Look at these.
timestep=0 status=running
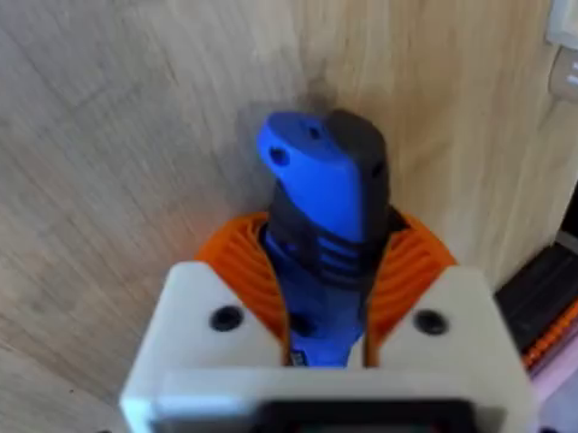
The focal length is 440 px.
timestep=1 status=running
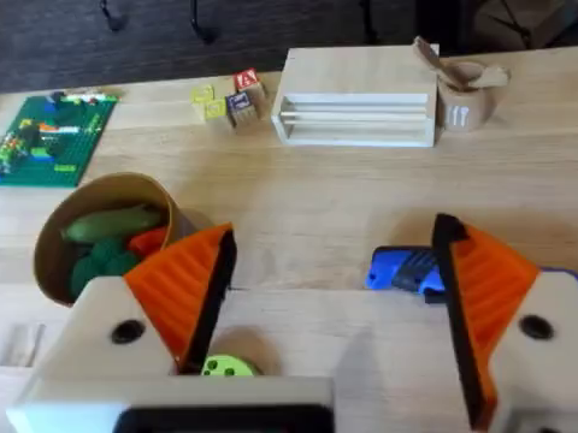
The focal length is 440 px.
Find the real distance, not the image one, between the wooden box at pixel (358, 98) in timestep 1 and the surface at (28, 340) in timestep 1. 45.6 cm
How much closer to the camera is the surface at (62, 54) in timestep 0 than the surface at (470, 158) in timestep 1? 36.3 cm
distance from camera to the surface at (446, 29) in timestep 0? 21.7 cm
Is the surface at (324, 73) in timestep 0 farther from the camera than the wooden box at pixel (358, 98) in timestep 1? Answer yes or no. no
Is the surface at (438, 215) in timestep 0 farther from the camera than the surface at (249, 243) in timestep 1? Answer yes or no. no
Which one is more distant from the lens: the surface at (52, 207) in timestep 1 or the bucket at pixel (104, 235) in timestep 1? the surface at (52, 207) in timestep 1
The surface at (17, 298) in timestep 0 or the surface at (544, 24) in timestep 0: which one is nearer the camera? the surface at (17, 298) in timestep 0
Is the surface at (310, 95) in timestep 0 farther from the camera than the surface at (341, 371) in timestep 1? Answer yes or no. no
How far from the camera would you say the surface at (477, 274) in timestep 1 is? 13.5 cm
